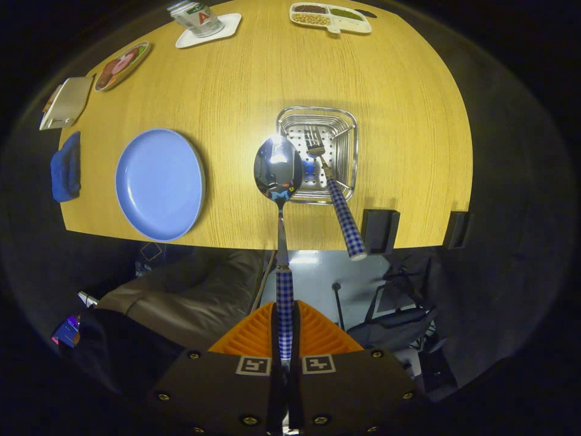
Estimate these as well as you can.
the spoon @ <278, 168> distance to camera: 15.6 cm
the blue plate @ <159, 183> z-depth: 29.5 cm
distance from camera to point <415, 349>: 56.5 cm
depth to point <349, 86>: 22.9 cm
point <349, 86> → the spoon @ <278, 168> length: 22.4 cm
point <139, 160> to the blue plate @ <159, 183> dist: 7.4 cm
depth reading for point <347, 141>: 25.3 cm
